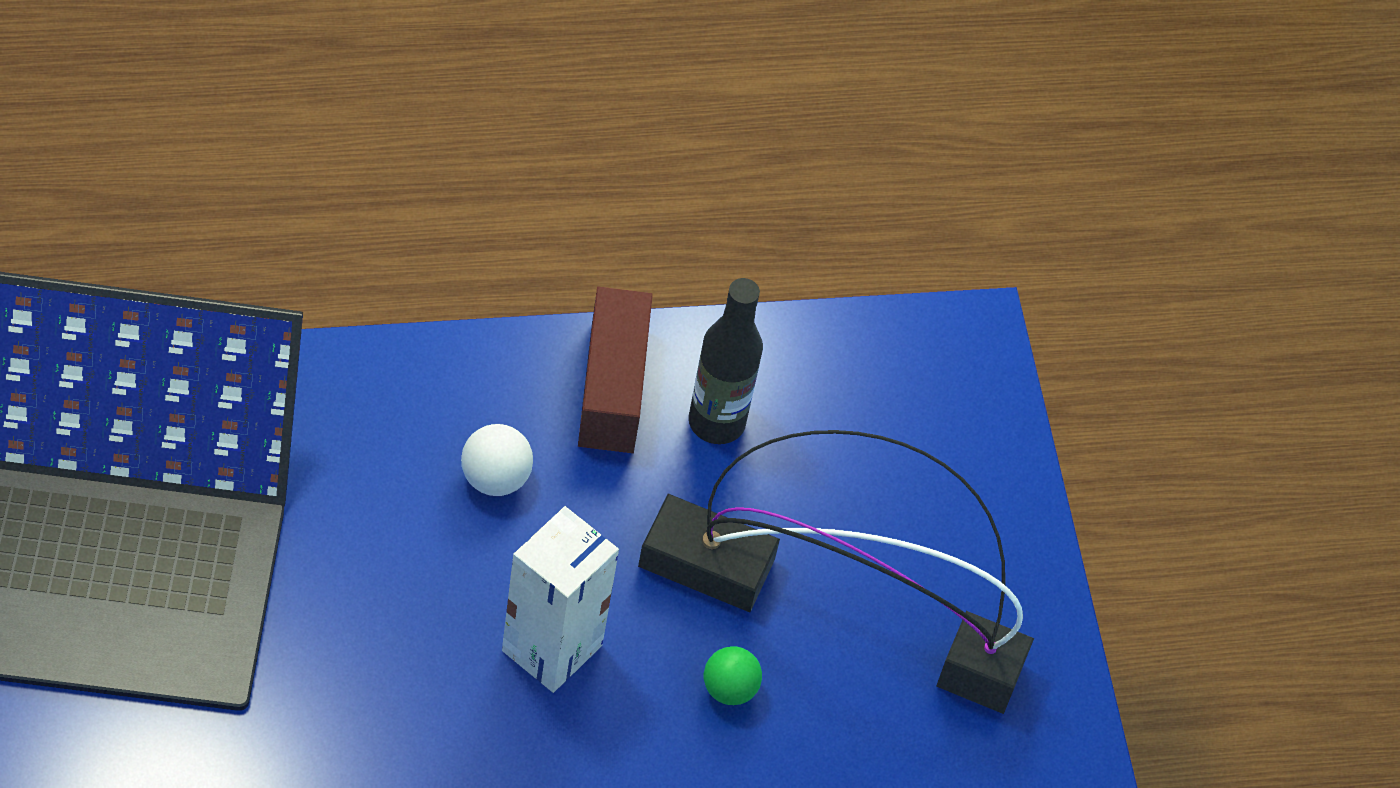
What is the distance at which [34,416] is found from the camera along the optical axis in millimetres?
3145

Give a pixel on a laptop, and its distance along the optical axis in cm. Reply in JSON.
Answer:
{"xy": [140, 487], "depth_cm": 317.6}

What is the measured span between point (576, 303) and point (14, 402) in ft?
3.96

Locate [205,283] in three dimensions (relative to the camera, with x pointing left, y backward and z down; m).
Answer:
(0.642, -4.181, -0.144)

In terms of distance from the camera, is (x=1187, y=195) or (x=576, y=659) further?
(x=1187, y=195)

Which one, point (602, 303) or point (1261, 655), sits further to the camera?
point (1261, 655)

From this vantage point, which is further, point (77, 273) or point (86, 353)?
point (77, 273)

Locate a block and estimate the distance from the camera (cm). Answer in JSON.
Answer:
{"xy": [615, 370], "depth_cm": 324.4}

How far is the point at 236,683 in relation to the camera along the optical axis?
306.9cm

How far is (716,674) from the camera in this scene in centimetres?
309.1

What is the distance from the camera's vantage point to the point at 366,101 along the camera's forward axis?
14.349ft

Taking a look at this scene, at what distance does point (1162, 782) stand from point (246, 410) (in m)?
1.36

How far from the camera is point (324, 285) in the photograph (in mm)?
4200

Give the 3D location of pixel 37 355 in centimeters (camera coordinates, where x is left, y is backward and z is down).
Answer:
(64.2, -311.6, -3.7)

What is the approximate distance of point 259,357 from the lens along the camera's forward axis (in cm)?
311.4

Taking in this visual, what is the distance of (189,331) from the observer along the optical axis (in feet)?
10.18

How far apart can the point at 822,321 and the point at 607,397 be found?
289mm

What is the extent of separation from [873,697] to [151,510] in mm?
732

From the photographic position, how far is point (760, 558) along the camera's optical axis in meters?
3.17
